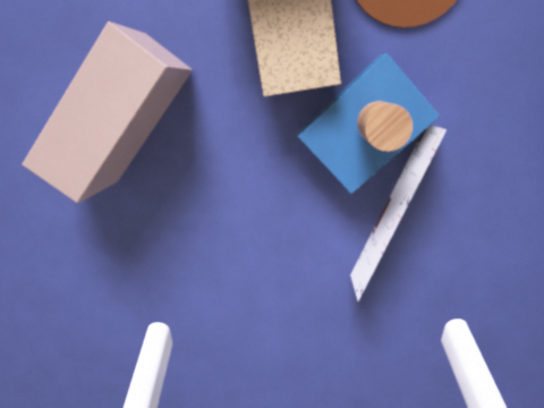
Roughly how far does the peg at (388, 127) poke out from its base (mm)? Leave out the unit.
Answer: 40
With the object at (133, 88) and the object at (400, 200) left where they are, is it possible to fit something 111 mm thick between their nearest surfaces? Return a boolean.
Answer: true
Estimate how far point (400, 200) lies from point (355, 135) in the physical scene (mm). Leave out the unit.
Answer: 62
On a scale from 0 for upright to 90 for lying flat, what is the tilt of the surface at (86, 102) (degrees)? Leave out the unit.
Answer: 90
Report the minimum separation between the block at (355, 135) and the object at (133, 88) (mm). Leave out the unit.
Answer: 97
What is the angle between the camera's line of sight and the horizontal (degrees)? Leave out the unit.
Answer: 74
